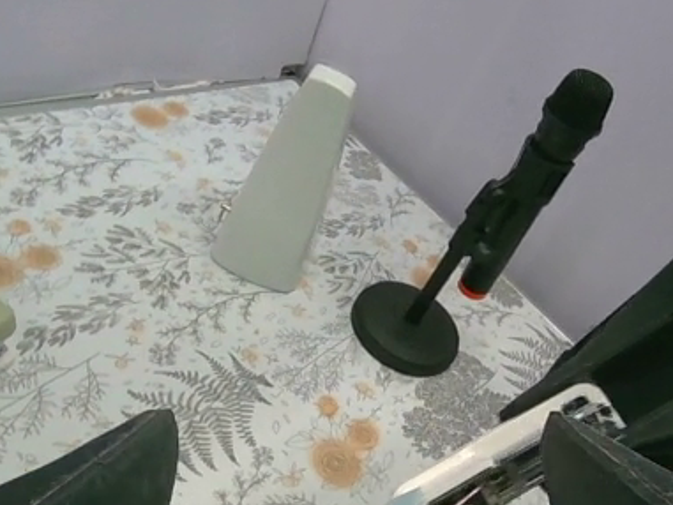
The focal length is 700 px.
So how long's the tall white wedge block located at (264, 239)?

8.1 in

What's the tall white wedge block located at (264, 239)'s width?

2.7 in

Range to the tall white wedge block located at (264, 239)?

24.8 in

